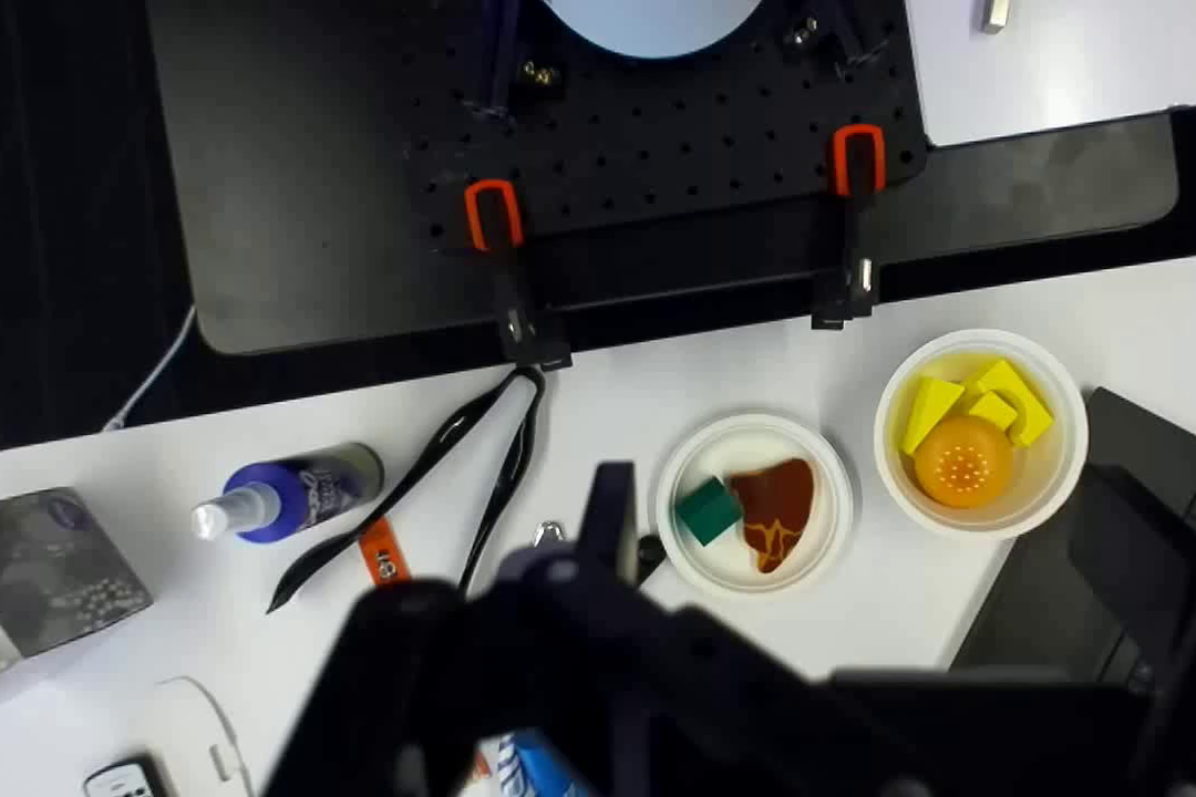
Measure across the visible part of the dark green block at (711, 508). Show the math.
Real size ≈ 4.1 cm
Edges: (687, 526), (731, 494)
Apparent size = √((731 - 687)² + (526 - 494)²) = 54 px
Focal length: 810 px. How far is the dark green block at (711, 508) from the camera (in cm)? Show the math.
Depth = focal length · real size / apparent size = 810 · 4.1 / 54 = 61.5 cm
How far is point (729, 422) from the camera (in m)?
0.629
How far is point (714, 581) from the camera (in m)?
0.641
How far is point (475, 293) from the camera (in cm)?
54.9
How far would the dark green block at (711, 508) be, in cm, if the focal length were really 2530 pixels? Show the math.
Depth = focal length · real size / apparent size = 2530 · 4.1 / 54 = 192.1 cm
